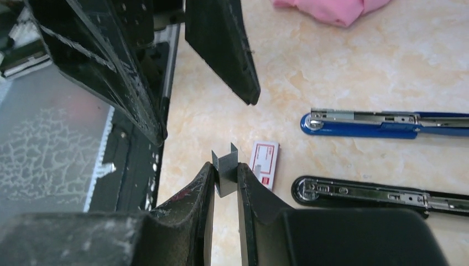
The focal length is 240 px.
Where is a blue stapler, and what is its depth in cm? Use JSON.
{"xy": [326, 122], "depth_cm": 34.7}
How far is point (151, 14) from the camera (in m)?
0.15
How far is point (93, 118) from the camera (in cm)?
49.0
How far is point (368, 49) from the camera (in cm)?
40.2
